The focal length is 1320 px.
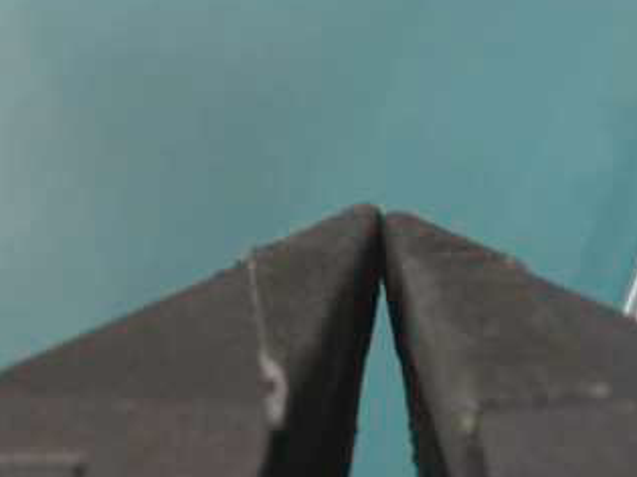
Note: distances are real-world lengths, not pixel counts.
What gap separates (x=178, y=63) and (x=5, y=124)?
46mm

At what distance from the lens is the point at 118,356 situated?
0.311ft

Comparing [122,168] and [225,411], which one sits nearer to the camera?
[225,411]

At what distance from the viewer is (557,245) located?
0.31 metres

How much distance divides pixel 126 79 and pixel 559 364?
23.8cm

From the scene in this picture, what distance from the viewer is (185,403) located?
0.278 ft

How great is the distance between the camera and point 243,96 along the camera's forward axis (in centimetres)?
32.1

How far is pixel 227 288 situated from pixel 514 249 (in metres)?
0.20

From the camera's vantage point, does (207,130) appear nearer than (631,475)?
No

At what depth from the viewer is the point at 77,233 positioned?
11.24 inches

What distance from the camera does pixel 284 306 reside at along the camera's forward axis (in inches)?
4.29

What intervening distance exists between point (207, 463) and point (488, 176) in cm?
24.6

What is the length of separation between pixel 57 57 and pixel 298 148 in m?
0.06

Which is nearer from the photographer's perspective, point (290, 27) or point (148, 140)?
point (148, 140)

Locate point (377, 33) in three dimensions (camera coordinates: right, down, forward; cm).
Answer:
(1.5, -5.4, 34.6)

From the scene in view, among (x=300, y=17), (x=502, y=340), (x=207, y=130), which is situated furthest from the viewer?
(x=300, y=17)

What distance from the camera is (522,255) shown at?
0.996 ft

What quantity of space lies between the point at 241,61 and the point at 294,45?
0.02m

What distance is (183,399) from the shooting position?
0.281 ft

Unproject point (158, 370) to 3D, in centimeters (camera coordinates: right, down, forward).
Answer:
(-1.1, 0.9, 9.2)

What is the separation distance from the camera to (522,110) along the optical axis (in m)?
0.34

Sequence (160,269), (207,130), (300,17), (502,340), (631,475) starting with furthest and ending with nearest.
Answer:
(300,17)
(207,130)
(160,269)
(502,340)
(631,475)

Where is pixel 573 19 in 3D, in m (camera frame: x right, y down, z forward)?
(0.072, -0.062, 0.366)
